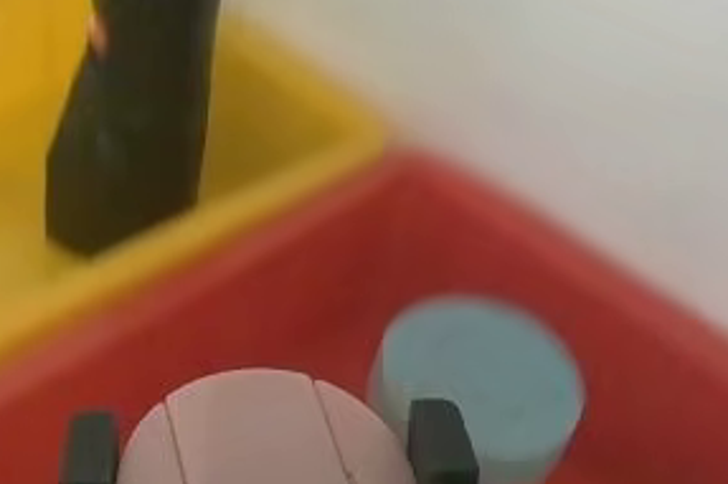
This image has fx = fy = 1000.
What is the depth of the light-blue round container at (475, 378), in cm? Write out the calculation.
Physical size ≈ 4.9 cm
Opposite edges: (390, 326), (570, 440)
Size in pixels = √((570 − 390)² + (440 − 326)²) = 213 px
Distance from the camera = focal length × physical size / size in pixels = 1000 × 4.9 / 213 = 23.0 cm
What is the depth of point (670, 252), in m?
0.286
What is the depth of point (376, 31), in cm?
33.4
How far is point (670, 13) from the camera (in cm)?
25.8
